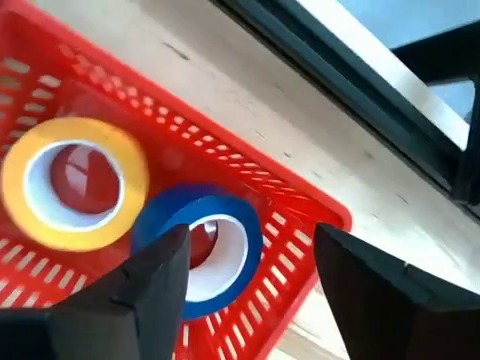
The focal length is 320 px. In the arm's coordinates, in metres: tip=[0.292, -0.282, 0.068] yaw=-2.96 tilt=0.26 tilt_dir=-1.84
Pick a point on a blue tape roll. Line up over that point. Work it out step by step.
Blue tape roll: pixel (192, 204)
Where the gripper would land: (236, 208)
Gap right in the picture ≈ -0.020 m
Gap up in the picture ≈ 0.003 m
Picture right, in the arm's axes = (cos(yaw), sin(yaw)) = (cos(-2.96), sin(-2.96)) = (-0.984, -0.181)
Picture up, in the arm's axes = (-sin(yaw), cos(yaw)) = (0.181, -0.984)
Move = gap right × picture right + gap up × picture up = -0.020 × (-0.984, -0.181) + 0.003 × (0.181, -0.984) = (0.020, 0.001) m
Target = tip + move = (0.292, -0.282) + (0.020, 0.001) = (0.312, -0.281) m
Distance to move = √(0.020² + 0.001²) = 0.02002 m
Already lined up (within 0.02 m)? 0.02002 ≥ 0.02, so no
